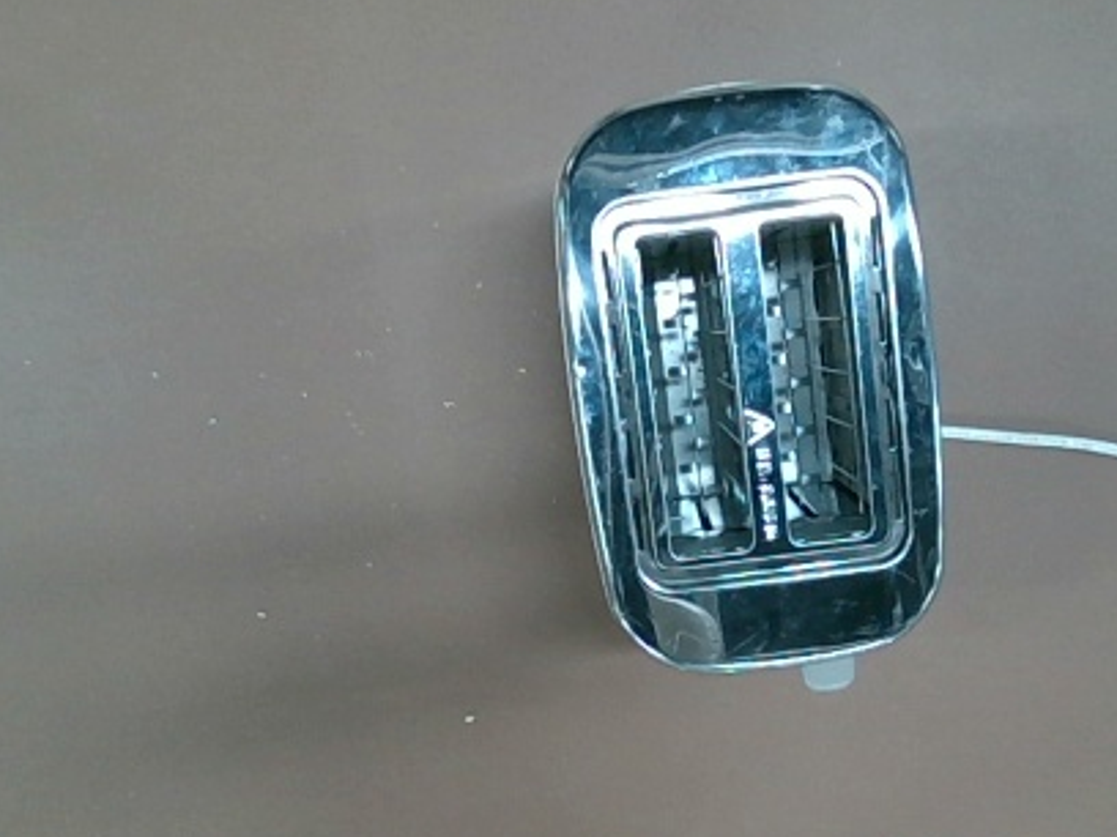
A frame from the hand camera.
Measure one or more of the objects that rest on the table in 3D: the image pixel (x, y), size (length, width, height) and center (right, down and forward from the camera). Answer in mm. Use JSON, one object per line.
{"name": "silver toaster", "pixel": [743, 283], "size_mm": [242, 150, 183], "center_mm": [89, -20, 531]}

